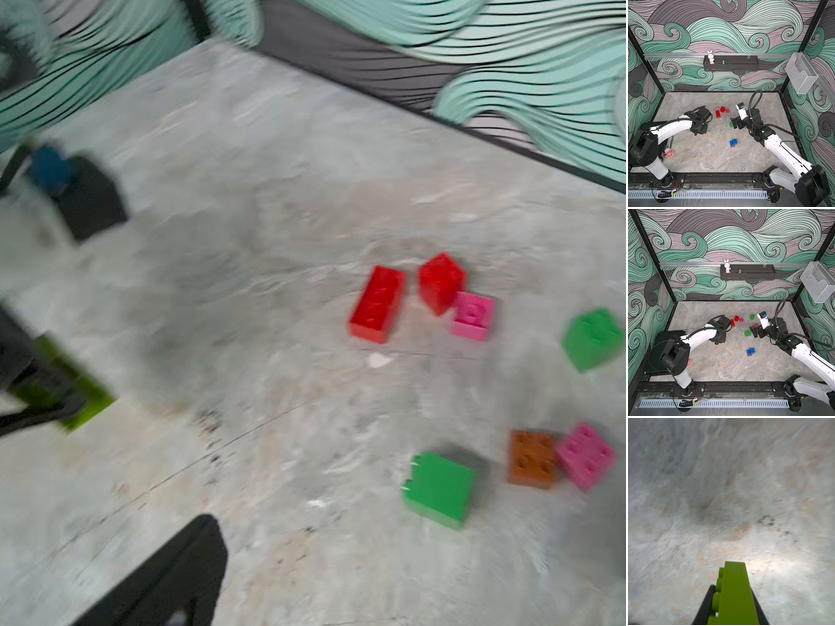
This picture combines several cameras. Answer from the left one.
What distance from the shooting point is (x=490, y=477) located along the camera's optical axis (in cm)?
29.6

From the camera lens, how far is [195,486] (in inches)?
13.28

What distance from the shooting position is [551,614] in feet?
0.807

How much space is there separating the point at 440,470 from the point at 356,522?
0.069 meters

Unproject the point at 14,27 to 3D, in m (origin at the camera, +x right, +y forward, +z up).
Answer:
(-0.372, 0.654, 0.348)

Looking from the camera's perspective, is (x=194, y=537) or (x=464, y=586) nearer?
(x=194, y=537)

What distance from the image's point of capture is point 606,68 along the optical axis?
384 millimetres

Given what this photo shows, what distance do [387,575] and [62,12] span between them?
77.7cm

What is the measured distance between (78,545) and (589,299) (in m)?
0.441

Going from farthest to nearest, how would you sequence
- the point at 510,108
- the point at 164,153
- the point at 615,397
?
the point at 164,153 > the point at 510,108 > the point at 615,397

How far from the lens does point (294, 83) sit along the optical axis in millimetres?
632

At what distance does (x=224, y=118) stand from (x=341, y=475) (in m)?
0.472

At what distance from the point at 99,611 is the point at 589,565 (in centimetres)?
30.1

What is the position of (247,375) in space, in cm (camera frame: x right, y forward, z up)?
(-4.9, 37.8, -4.8)

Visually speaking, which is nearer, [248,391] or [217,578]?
[217,578]

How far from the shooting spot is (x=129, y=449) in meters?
0.364

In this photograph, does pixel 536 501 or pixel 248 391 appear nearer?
pixel 536 501

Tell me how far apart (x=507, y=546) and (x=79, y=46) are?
2.672ft

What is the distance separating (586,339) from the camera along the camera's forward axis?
297mm

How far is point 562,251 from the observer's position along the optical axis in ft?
1.281

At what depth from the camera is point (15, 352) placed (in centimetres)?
23.9

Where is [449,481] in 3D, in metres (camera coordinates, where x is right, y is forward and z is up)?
(0.092, 0.273, -0.106)

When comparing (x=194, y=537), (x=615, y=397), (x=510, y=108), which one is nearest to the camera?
(x=194, y=537)
